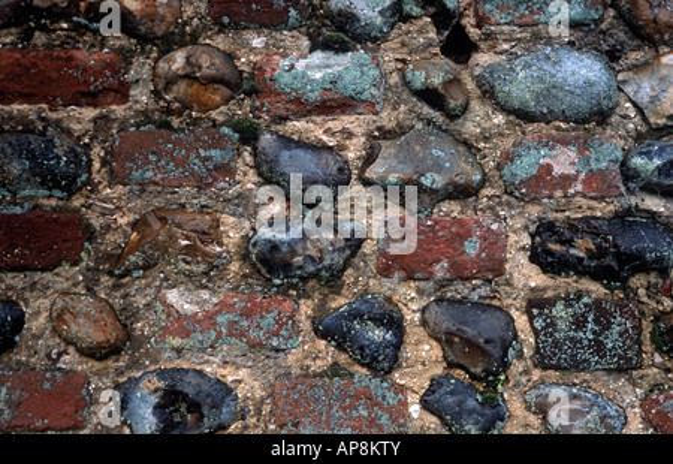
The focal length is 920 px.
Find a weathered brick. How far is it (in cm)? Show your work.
Position in the image: (231, 324)
Edges: (159, 331), (295, 319)
Apparent span = √((295 − 159)² + (331 − 319)²) = 137 px
Real span ≈ 11.8 cm
Depth = focal length × real span ÷ apparent span = 920 × 11.8 ÷ 137 = 79.2 cm
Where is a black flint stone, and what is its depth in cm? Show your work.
Position in the image: (177, 403)
Edges: (121, 400), (237, 404)
Apparent span = √((237 − 121)² + (404 − 400)²) = 116 px
Real span ≈ 9.8 cm
Depth = focal length × real span ÷ apparent span = 920 × 9.8 ÷ 116 = 77.7 cm
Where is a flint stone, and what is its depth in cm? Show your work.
Position in the image: (554, 86)
Edges: (477, 81), (616, 89)
Apparent span = √((616 − 477)² + (89 − 81)²) = 139 px
Real span ≈ 12.3 cm
Depth = focal length × real span ÷ apparent span = 920 × 12.3 ÷ 139 = 81.4 cm
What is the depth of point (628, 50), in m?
0.826
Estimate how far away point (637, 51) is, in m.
0.826
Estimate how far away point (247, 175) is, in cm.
80.2
